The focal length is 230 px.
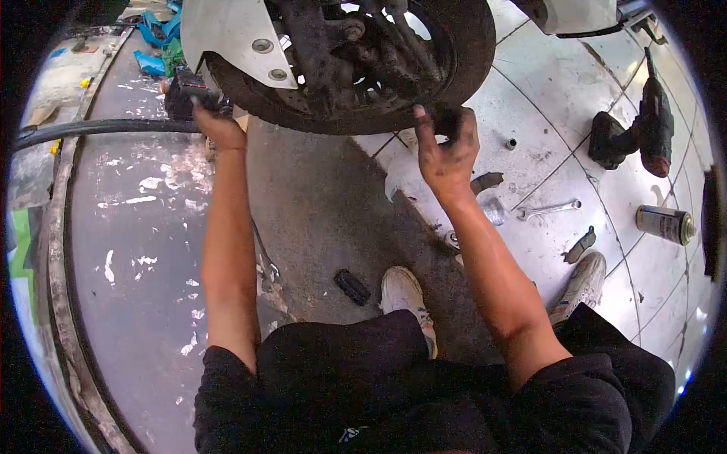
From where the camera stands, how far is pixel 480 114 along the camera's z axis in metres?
0.426

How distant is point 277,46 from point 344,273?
560 mm

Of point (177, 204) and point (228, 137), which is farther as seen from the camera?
point (177, 204)

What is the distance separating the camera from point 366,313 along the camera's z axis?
24.28 inches

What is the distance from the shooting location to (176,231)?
0.604 m

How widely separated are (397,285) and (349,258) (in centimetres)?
15.8

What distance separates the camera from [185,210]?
0.673 meters

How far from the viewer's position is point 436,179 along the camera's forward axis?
280 millimetres

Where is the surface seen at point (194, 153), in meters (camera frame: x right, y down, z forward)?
(-0.801, -0.334, 0.847)

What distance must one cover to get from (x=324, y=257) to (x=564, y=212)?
627 mm

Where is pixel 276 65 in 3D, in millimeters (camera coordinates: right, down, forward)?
(-89, -162, 185)

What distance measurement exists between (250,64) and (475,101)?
457 mm

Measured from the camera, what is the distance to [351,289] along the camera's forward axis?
2.065 ft

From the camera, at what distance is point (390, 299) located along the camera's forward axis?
0.527 metres

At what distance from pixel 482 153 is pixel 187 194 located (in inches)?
38.75

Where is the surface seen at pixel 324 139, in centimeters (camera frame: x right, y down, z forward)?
(-11.0, -23.5, 60.8)

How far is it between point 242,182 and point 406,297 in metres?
0.409

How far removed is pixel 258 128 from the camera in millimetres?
725

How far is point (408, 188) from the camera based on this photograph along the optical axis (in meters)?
0.519
